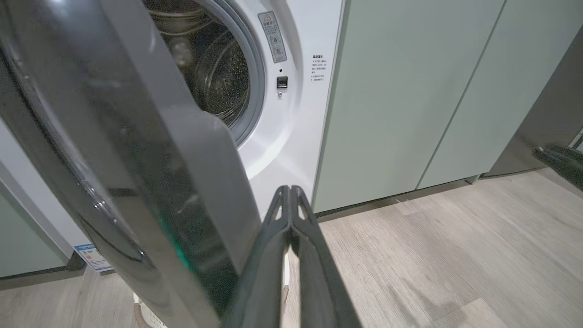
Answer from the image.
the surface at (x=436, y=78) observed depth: 53.4 centimeters
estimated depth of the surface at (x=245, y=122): 46.0 centimeters
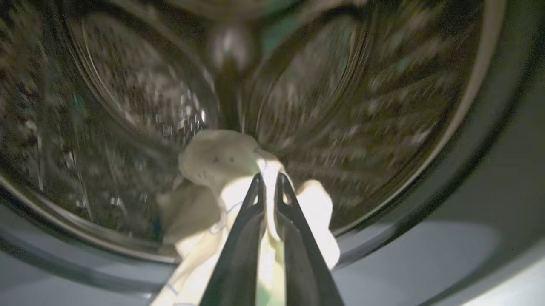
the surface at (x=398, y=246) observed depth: 14.4 centimeters
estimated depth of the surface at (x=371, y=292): 14.7 centimeters
